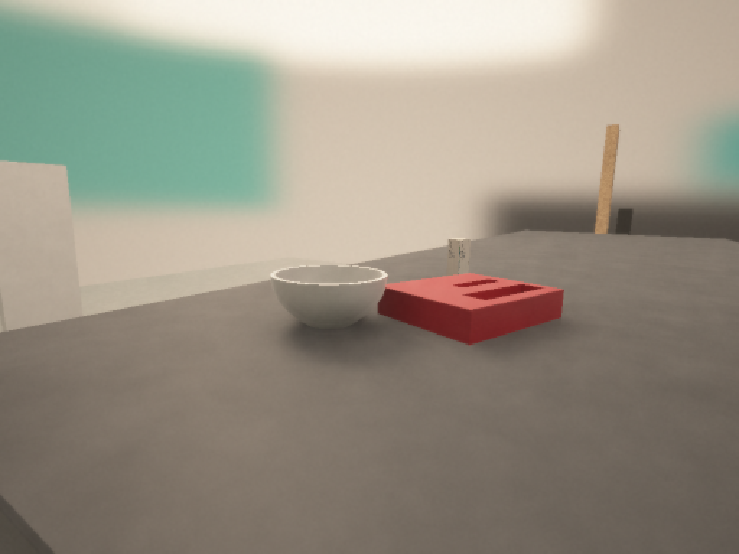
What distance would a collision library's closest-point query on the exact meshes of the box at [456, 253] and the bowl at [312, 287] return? 20.8 centimetres
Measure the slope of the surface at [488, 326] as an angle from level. 90 degrees
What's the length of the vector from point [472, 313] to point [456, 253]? 26.5 centimetres
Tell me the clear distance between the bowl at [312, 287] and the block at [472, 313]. 0.7 centimetres
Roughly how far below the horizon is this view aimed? 10 degrees
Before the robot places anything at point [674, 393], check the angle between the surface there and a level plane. 0 degrees
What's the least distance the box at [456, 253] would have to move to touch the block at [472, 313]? 8.9 centimetres
